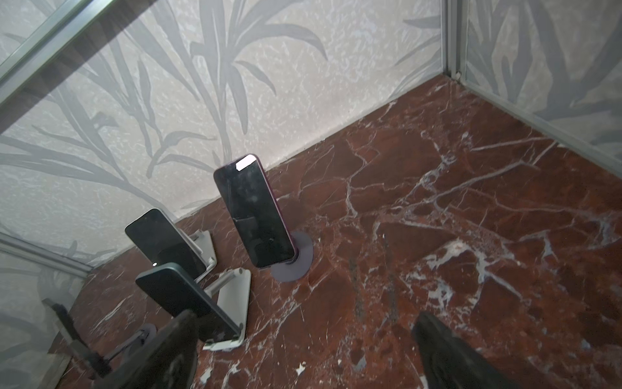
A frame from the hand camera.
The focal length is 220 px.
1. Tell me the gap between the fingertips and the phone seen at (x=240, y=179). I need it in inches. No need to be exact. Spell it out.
Nine inches
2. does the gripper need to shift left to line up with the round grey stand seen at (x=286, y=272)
Yes
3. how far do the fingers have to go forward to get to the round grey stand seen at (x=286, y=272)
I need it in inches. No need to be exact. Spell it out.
Eight inches
